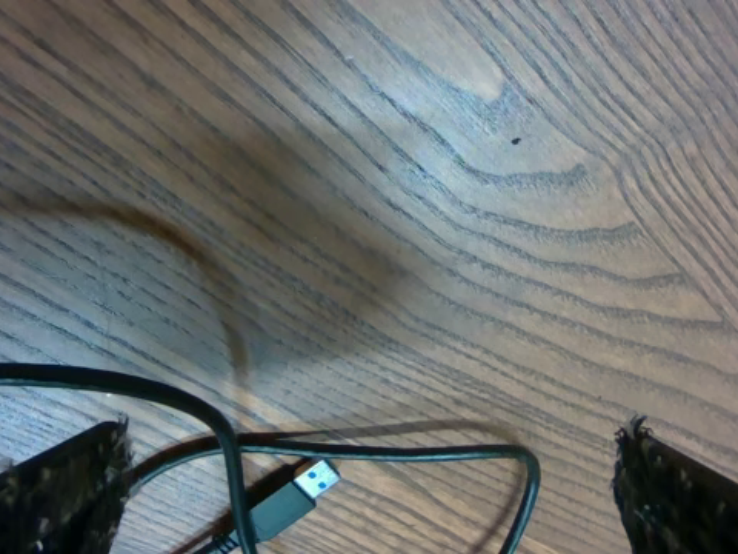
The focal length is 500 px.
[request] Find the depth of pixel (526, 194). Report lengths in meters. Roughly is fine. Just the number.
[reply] 0.15
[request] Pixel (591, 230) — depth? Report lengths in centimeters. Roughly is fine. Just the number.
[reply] 16
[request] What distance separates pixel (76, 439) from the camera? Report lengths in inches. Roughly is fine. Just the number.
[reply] 3
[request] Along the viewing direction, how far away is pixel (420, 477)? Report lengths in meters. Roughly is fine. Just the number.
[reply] 0.19
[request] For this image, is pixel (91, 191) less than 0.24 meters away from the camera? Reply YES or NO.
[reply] YES.
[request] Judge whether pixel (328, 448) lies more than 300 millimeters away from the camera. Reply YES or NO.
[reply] NO.
